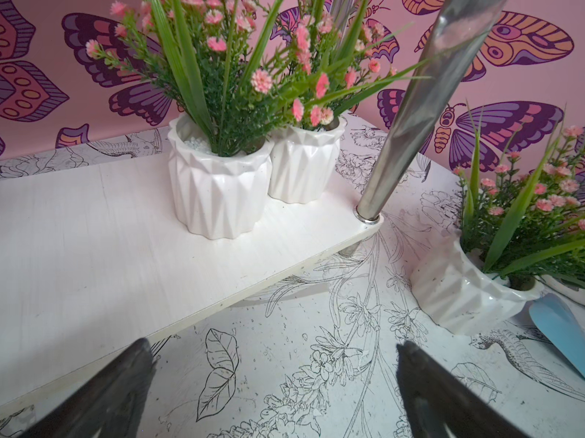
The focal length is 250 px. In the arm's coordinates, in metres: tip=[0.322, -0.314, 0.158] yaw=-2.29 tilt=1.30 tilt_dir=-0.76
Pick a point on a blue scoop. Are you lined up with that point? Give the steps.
Blue scoop: pixel (551, 315)
Where the gripper would land if lowered vertically: (246, 427)
Error right in the image ≈ 0.343 m
Error up in the image ≈ 0.098 m
Image right, in the arm's axes = (cos(yaw), sin(yaw)) = (cos(-2.29), sin(-2.29)) = (-0.659, -0.752)
Image up, in the arm's axes = (-sin(yaw), cos(yaw)) = (0.752, -0.659)
Move = error right × image right + error up × image up = 0.343 × (-0.659, -0.752) + 0.098 × (0.752, -0.659) = (-0.152, -0.323) m
Target = tip + move = (0.322, -0.314) + (-0.152, -0.323) = (0.170, -0.637) m
Distance to move = √((-0.152)² + (-0.323)²) = 0.357 m
Lined up (within 0.02 m)? 0.357 ≥ 0.02, so no
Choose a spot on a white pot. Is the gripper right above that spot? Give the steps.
White pot: pixel (464, 300)
Where the gripper would land if lowered vertically: (246, 427)
Error right in the image ≈ 0.205 m
Error up in the image ≈ 0.089 m
Image right, in the arm's axes = (cos(yaw), sin(yaw)) = (cos(-2.29), sin(-2.29)) = (-0.659, -0.752)
Image up, in the arm's axes = (-sin(yaw), cos(yaw)) = (0.752, -0.659)
Move = error right × image right + error up × image up = 0.205 × (-0.659, -0.752) + 0.089 × (0.752, -0.659) = (-0.068, -0.213) m
Target = tip + move = (0.322, -0.314) + (-0.068, -0.213) = (0.254, -0.527) m
Distance to move = √((-0.068)² + (-0.213)²) = 0.224 m
Lined up (within 0.02 m)? 0.224 ≥ 0.02, so no
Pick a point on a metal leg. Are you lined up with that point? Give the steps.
Metal leg: pixel (466, 19)
Where the gripper would land if lowered vertically: (246, 427)
Error right in the image ≈ 0.114 m
Error up in the image ≈ 0.167 m
Image right, in the arm's axes = (cos(yaw), sin(yaw)) = (cos(-2.29), sin(-2.29)) = (-0.659, -0.752)
Image up, in the arm's axes = (-sin(yaw), cos(yaw)) = (0.752, -0.659)
Move = error right × image right + error up × image up = 0.114 × (-0.659, -0.752) + 0.167 × (0.752, -0.659) = (0.050, -0.196) m
Target = tip + move = (0.322, -0.314) + (0.050, -0.196) = (0.372, -0.510) m
Distance to move = √(0.050² + (-0.196)²) = 0.202 m
Lined up (within 0.02 m)? 0.202 ≥ 0.02, so no
